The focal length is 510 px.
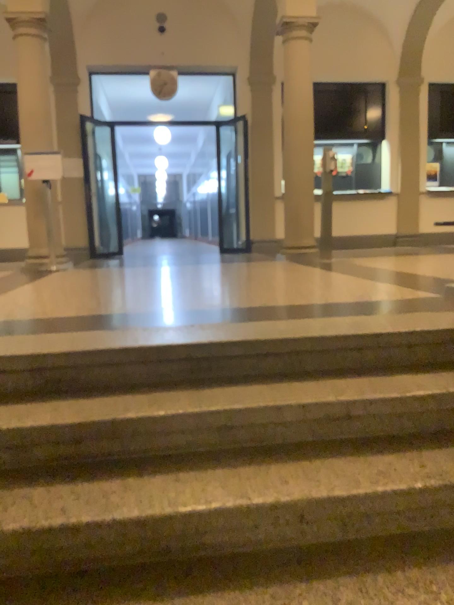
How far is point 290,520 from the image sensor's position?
1421mm

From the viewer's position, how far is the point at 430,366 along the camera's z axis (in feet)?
6.66

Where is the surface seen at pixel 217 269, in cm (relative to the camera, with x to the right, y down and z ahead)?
(-7, -23, 448)

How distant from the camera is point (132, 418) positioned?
5.43ft

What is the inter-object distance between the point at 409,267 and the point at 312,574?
3114mm

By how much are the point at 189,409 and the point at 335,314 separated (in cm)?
93

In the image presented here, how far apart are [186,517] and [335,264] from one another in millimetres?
3392

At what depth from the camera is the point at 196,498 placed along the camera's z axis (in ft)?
4.55

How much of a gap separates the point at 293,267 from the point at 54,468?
3.18 meters

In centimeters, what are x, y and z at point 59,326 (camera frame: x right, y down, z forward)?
(-76, 14, 232)

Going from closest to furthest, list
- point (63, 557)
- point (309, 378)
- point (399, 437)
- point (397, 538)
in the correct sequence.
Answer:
point (63, 557)
point (397, 538)
point (399, 437)
point (309, 378)

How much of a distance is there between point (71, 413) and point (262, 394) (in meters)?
0.64

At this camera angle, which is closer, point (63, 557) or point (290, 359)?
point (63, 557)

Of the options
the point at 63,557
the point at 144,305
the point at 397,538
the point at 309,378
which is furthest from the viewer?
the point at 144,305

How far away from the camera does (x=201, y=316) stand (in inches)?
94.3

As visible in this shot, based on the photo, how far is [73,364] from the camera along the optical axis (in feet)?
6.34

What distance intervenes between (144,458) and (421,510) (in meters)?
0.85

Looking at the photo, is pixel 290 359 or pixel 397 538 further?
pixel 290 359

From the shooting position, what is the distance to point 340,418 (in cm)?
177

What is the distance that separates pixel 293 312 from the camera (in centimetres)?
240

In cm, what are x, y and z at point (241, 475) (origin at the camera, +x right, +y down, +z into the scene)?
(5, 53, 151)

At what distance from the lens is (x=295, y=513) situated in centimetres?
141
